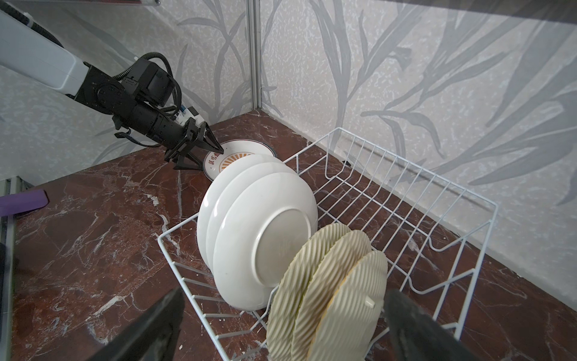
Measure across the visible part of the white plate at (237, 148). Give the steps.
True size ≈ 18.1 cm
Edges: (203, 167), (263, 143)
Size in pixels = √((263 − 203)² + (167 − 143)²) = 65 px
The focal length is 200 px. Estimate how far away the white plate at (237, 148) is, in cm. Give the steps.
Depth = focal length × true size ÷ size in pixels = 200 × 18.1 ÷ 65 = 55.7 cm
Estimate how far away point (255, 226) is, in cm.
25.7
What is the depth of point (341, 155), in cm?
65.2
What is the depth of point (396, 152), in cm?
52.3
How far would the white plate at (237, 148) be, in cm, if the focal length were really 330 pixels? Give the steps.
Depth = focal length × true size ÷ size in pixels = 330 × 18.1 ÷ 65 = 91.9 cm
